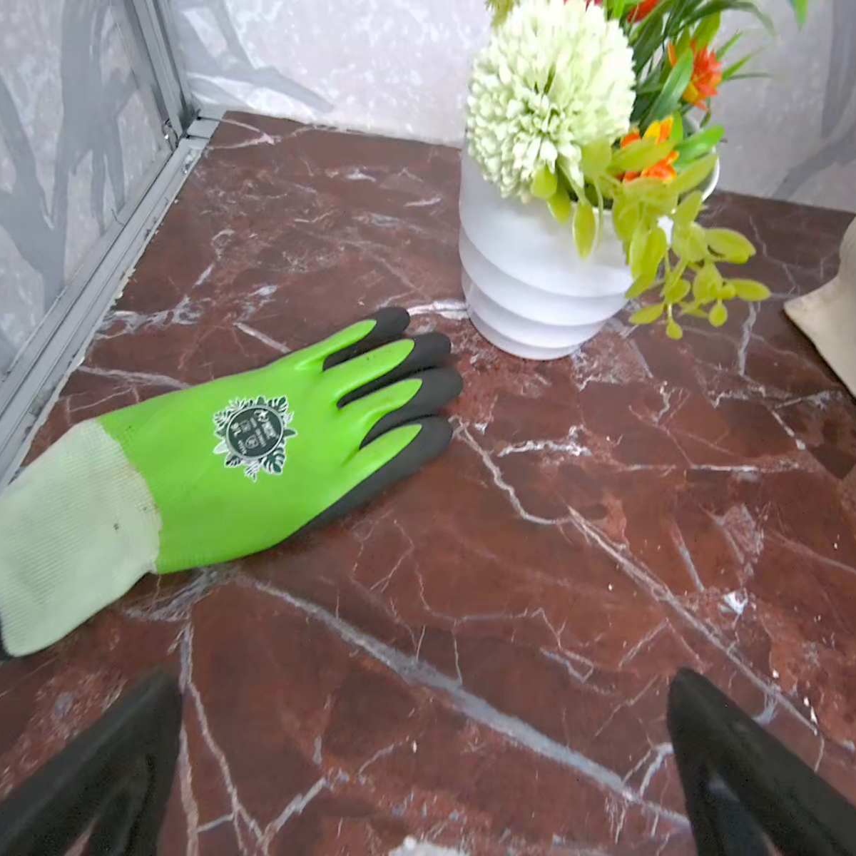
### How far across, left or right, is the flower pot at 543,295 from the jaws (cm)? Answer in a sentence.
The arm's lateral step to align the jaws with the flower pot at 543,295 is 6.1 cm to the right.

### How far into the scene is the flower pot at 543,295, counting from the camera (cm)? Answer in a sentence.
Measured from the camera, the flower pot at 543,295 is 25.5 cm away.

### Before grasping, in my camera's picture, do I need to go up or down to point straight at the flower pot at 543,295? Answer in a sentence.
In the wrist camera image, pointing straight at the flower pot at 543,295 requires the gripper to move up.

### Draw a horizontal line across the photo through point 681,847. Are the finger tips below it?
No.

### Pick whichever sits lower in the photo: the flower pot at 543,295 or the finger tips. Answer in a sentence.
The finger tips are lower in the photo.

